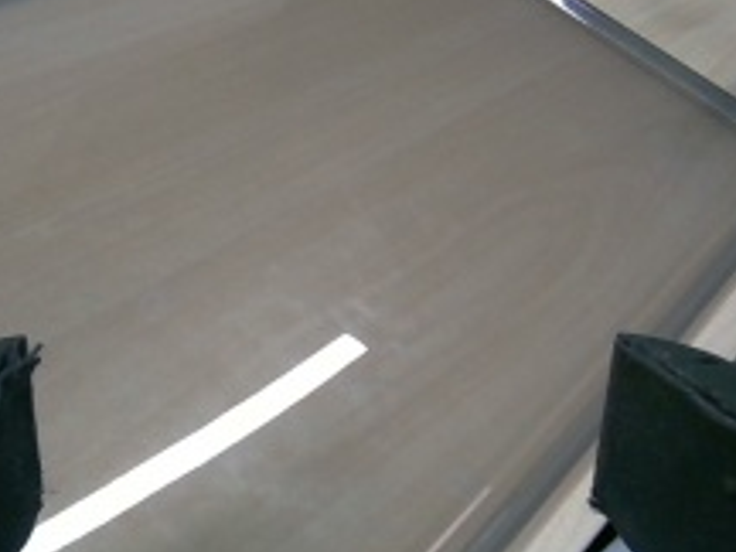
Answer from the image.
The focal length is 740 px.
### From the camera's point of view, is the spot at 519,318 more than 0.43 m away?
Nope

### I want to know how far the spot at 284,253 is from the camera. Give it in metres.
Around 0.199 m

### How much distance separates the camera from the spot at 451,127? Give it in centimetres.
Around 26.1 cm

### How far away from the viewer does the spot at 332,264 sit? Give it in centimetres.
Around 20.2 cm

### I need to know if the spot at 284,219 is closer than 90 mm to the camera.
Nope

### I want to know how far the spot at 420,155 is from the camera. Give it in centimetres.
Around 24.6 cm

